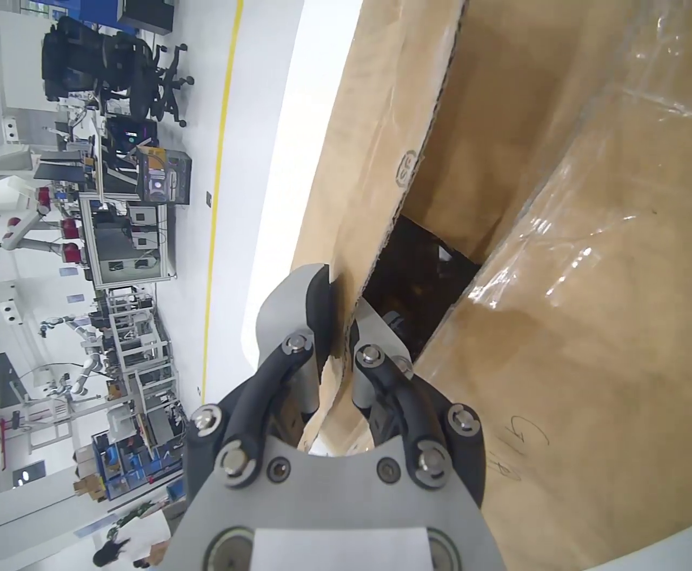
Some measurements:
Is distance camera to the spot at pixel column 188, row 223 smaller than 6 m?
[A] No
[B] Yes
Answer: B
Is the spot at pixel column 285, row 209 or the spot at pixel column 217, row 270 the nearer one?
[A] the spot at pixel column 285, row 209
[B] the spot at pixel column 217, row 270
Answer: A
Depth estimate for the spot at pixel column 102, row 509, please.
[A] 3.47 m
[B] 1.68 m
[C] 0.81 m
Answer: A
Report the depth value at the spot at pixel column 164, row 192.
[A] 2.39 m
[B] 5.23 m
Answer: A
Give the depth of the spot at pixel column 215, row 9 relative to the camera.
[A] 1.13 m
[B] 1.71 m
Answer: B
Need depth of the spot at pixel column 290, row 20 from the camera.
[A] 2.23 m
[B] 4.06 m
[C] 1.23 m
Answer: C
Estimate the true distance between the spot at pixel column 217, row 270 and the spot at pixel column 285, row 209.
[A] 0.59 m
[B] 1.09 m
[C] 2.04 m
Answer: C
